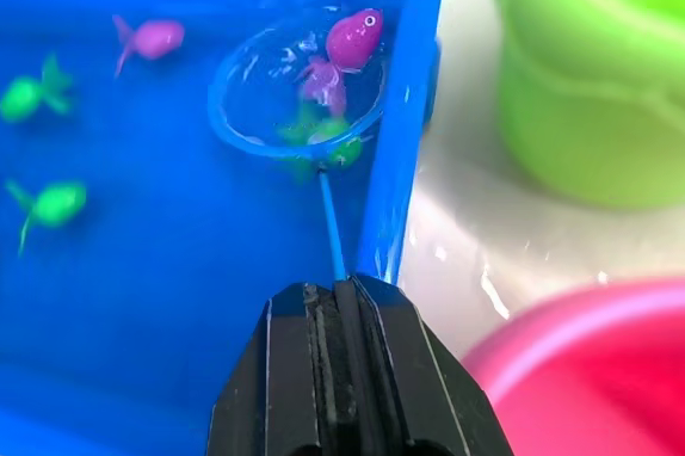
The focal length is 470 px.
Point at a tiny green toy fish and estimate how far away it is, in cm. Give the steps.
Location: (25, 92)
Edge pixels: (6, 119), (69, 77)
Apparent size = √((69 - 6)² + (119 - 77)²) = 76 px
Physical size ≈ 3.6 cm
Distance from the camera = focal length × physical size / apparent size = 470 × 3.6 / 76 = 22.3 cm
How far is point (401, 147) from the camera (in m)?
0.125
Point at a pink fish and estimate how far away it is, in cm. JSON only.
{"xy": [155, 38], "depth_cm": 20.4}
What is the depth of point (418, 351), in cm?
6.5
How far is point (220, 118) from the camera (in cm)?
18.4
